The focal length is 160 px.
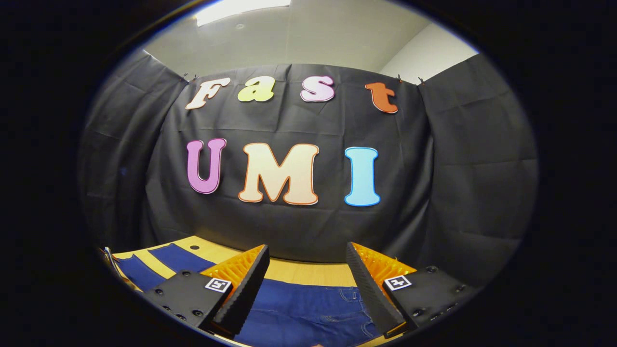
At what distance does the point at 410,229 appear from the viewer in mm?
626

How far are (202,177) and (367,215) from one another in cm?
77.9

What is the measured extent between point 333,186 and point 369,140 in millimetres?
294

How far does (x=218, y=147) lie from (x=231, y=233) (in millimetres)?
457

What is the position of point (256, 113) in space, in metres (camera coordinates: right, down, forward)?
(-0.249, -0.349, 0.648)

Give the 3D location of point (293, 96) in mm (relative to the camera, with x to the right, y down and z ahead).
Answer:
(-74, -457, 668)

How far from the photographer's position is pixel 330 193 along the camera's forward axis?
0.61 m

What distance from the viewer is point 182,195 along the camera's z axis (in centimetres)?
60.2

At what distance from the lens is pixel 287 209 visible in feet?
1.97

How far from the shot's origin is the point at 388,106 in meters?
0.67

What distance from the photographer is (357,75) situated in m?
0.70

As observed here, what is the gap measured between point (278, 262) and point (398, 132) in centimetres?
90.2

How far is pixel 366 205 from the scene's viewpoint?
0.60 m

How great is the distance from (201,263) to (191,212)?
1.050ft

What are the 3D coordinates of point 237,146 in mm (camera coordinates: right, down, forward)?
(-320, -155, 624)

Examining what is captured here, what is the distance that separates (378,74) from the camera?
2.329ft

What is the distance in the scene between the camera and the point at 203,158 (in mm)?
615

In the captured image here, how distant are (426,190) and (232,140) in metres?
1.01
